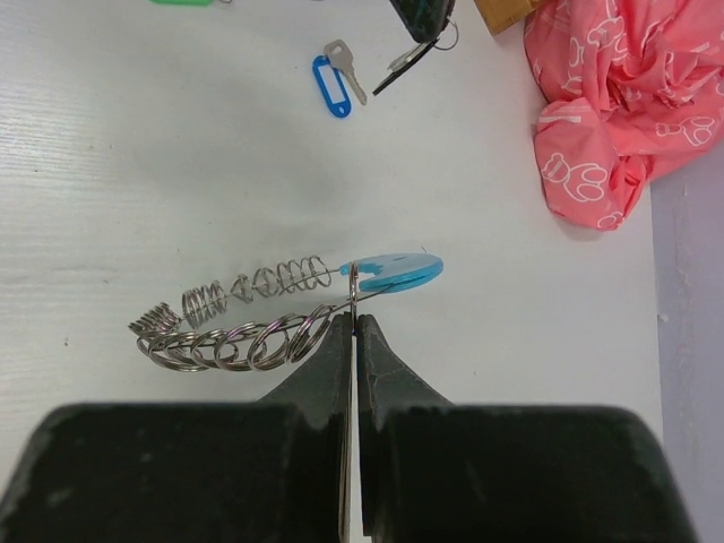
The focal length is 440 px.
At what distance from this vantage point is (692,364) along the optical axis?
57.0cm

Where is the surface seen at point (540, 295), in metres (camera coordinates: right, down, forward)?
(0.186, 0.024, 0.458)

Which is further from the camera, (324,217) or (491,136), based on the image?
(491,136)

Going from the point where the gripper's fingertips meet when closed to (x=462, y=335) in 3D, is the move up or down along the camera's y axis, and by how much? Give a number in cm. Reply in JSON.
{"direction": "down", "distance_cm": 4.0}

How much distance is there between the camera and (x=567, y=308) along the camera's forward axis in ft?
1.58

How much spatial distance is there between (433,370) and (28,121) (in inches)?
13.00

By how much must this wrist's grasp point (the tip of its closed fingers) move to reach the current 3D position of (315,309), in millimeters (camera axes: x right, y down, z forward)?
(-33, 10, 177)

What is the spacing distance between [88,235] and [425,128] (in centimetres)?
27.4

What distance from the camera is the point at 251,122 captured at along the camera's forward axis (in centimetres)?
30.8

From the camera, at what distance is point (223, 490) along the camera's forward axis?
0.03 meters

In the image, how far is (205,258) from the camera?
0.29m

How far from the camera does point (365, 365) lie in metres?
0.10

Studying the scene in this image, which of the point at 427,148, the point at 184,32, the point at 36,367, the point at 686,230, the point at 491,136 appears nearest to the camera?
the point at 36,367

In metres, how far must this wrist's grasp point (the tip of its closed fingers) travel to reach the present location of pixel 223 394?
0.18

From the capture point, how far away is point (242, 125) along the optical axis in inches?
11.98

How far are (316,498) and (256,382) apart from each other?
0.26 m

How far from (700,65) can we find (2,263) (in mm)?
598

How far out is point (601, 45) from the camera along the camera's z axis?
38.9cm

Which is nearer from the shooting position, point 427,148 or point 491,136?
point 427,148

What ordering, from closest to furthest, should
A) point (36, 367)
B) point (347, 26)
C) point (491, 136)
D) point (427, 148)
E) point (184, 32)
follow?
point (36, 367) → point (184, 32) → point (347, 26) → point (427, 148) → point (491, 136)

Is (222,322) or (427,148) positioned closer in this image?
(222,322)

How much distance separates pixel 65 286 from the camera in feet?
0.81

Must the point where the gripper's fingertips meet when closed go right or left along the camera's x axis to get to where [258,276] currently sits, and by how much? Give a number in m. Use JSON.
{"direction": "left", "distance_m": 0.070}

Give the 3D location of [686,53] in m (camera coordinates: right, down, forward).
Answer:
(0.311, -0.210, 0.419)

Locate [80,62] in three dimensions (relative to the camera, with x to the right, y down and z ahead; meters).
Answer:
(-0.165, -0.123, 0.256)

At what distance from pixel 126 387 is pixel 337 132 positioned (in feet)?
0.75
